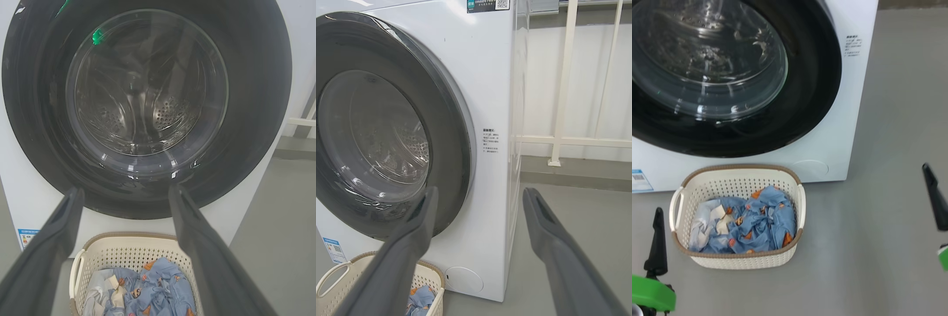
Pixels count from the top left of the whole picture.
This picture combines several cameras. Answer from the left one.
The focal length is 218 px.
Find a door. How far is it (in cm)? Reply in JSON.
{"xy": [35, 109], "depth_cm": 37.1}
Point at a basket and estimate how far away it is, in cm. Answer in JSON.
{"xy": [126, 253], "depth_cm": 56.1}
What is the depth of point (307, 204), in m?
0.929
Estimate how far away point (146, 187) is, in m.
0.463
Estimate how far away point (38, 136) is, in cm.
39.1
